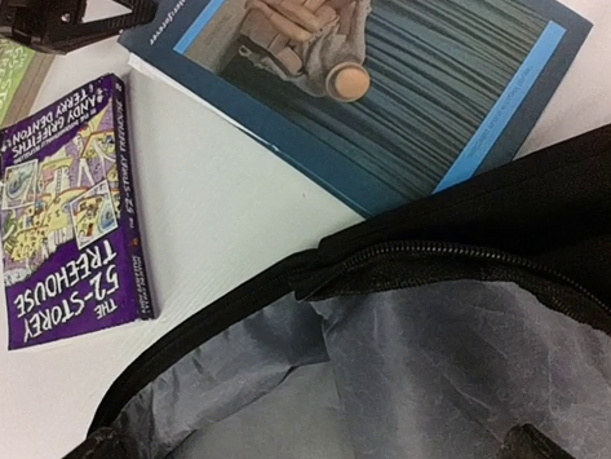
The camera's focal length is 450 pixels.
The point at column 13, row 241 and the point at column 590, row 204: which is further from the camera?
The point at column 13, row 241.
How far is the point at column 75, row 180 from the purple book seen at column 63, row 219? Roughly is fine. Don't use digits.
Three centimetres.
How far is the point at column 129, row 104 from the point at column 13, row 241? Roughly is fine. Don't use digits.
Fifteen centimetres.
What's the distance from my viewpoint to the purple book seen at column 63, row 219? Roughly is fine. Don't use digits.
Thirty centimetres.
